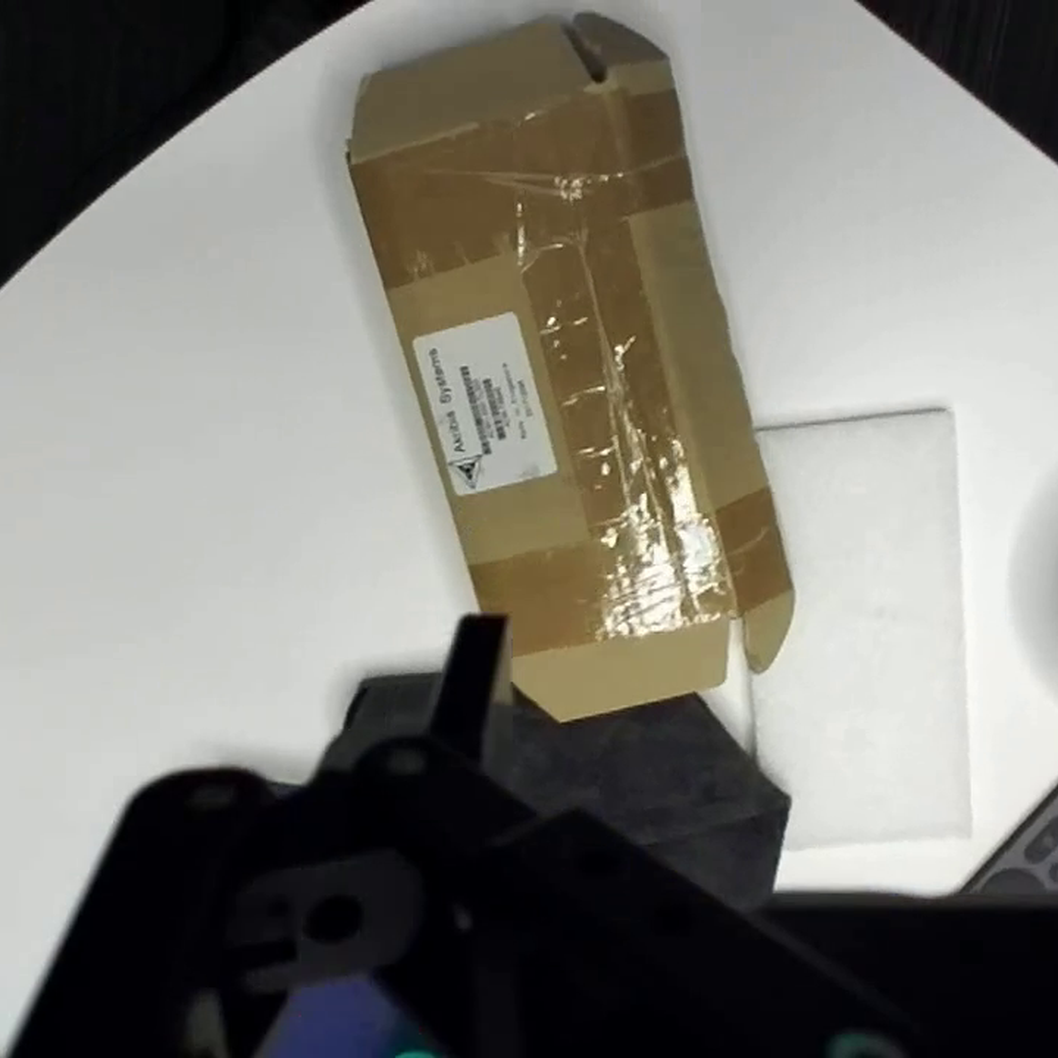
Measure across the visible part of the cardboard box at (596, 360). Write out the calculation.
Actual span ~ 14.5 cm
Endpoints: (421, 402), (726, 330)
Span in pixels = sqrt((726 - 421)**2 + (402 - 330)**2) = 313 px
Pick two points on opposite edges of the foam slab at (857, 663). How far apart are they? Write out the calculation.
Actual span ~ 23.0 cm
Endpoints: (848, 421), (864, 842)
Span in pixels = sqrt((864 - 848)**2 + (842 - 421)**2) = 421 px
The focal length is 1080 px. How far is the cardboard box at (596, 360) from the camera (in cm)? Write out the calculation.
Distance from the camera = focal length * actual span / span in pixels = 1080 * 14.5 / 313 = 50.0 cm
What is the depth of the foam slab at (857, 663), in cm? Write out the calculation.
Distance from the camera = focal length * actual span / span in pixels = 1080 * 23.0 / 421 = 59.0 cm
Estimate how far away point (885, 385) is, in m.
0.552
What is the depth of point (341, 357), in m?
0.544
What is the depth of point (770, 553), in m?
0.524
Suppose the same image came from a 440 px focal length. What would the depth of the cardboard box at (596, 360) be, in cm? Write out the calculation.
Distance from the camera = focal length * actual span / span in pixels = 440 * 14.5 / 313 = 20.4 cm
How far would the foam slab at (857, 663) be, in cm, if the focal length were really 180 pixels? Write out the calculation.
Distance from the camera = focal length * actual span / span in pixels = 180 * 23.0 / 421 = 9.8 cm
